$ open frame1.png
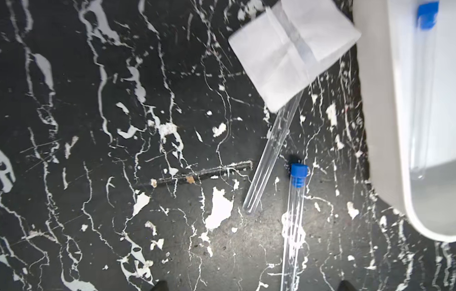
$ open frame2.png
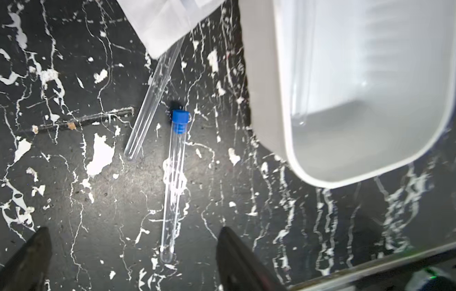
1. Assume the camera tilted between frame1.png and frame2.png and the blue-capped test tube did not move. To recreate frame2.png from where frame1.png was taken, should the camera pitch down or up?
down
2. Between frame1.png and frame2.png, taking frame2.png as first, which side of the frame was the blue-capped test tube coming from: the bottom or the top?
the top
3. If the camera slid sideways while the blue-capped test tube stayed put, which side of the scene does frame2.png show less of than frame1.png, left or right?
left
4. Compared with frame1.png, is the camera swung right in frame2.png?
yes
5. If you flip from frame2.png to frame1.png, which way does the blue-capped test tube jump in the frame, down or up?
down
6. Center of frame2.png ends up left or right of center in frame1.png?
right
